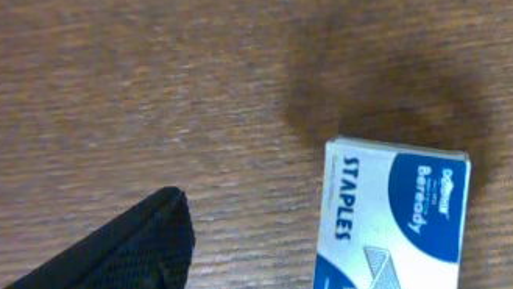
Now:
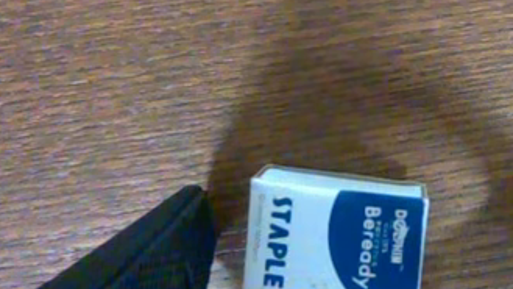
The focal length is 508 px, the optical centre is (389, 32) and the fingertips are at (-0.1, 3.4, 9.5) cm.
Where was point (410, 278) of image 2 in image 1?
[455, 225]
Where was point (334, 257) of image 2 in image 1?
[393, 207]
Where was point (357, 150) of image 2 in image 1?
[412, 124]
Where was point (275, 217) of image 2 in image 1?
[345, 173]
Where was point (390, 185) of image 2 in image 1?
[439, 151]
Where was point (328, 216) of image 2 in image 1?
[388, 173]
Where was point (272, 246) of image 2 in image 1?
[343, 196]
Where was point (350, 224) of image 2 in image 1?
[405, 180]
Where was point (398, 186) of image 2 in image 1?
[445, 152]
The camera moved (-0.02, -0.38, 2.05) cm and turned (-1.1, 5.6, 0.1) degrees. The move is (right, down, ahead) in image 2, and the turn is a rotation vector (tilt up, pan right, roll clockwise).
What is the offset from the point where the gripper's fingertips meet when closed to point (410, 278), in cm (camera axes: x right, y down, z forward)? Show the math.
Match in image 1: (455, 225)
Lens distortion: small
Without the rotation = (455, 225) rotated by (1.1, -5.6, -0.1) degrees = (405, 212)
Shift in y = 212 - 278 = -66 px
Pixels from centre = 212 - 32 = 180 px
Depth = (focal length · move down - pixels from centre · move ahead) / shift = (508 · (-0.38) - 180 · 2.05) / (-66) = (-193.04 - 369) / (-66) = -562.04 / (-66) = 8.5 cm
Right of the camera = (x - centre x) · depth / focal length = (410 - 389) · 8.5 / 508 = 0.4 cm
Down from the camera = (y - centre y) · depth / focal length = (278 - 32) · 8.5 / 508 = 4.1 cm
Offset = (right, down, depth) - fingertips = (0.4, 4.1, 8.5) - (-0.1, 3.4, 9.5) = (0.5, 0.7, -1.0) cm
Between the fingers? yes
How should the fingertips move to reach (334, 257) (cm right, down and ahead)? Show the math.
Match in image 1: (393, 207)
Lens distortion: small
Without the rotation = (393, 207) rotated by (1.1, -5.6, -0.1) degrees = (344, 197)
Shift in y = 197 - 257 = -60 px
Pixels from centre = 197 - 32 = 165 px
Depth = (focal length · move down - pixels from centre · move ahead) / shift = (508 · (-0.38) - 165 · 2.05) / (-60) = (-193.04 - 338.25) / (-60) = -531.29 / (-60) = 8.9 cm
Right of the camera = (x - centre x) · depth / focal length = (334 - 389) · 8.9 / 508 = -1.0 cm
Down from the camera = (y - centre y) · depth / focal length = (257 - 32) · 8.9 / 508 = 3.9 cm
Offset = (right, down, depth) - fingertips = (-1.0, 3.9, 8.9) - (-0.1, 3.4, 9.5) = (-0.9, 0.5, -0.6) cm
Between the fingers? yes
